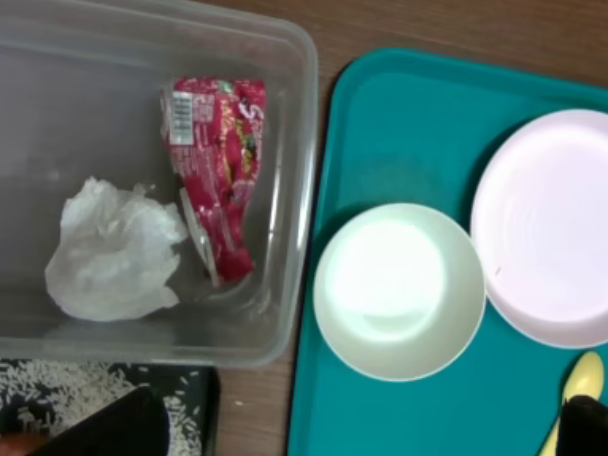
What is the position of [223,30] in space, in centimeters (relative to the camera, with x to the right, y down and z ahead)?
(-4.3, -10.6, 28.6)

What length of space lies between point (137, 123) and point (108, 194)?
0.059 m

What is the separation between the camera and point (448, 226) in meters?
0.372

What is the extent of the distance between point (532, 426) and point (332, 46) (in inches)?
13.44

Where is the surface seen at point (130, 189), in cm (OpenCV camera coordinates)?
(-11.7, -2.6, 37.1)

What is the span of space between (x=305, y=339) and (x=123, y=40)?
0.238 meters

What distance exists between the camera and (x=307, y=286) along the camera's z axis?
383 mm

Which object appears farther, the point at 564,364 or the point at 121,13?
the point at 564,364

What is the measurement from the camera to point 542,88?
15.37 inches

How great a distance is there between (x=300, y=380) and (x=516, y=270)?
188 millimetres

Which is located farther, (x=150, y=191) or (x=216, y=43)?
(x=150, y=191)

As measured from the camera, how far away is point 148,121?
373mm

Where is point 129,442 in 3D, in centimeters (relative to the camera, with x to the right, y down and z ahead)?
(-2.7, 3.4, 8.4)

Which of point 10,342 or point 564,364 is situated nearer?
point 10,342

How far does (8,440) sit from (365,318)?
0.249m

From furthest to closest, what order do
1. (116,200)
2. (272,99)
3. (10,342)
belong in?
1. (272,99)
2. (116,200)
3. (10,342)

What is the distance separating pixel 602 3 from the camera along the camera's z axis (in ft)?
1.331

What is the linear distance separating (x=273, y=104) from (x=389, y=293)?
16.3 centimetres

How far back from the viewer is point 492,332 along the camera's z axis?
39.7 cm

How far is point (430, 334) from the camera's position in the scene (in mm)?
384

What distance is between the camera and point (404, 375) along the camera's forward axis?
0.370 meters

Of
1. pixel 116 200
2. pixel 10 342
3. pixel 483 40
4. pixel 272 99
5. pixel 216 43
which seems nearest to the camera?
pixel 10 342

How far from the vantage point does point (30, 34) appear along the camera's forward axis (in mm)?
360
